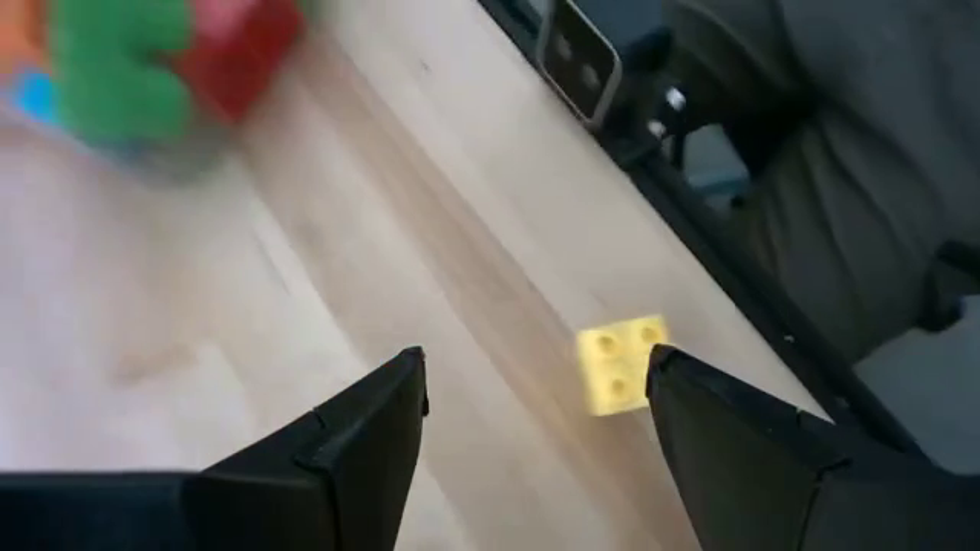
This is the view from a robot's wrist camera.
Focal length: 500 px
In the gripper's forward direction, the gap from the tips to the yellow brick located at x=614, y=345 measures 3.0 inches.
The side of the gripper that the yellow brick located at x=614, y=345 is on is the right.
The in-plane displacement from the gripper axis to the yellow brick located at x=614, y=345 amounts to 1.4 inches right and 1.3 inches down.
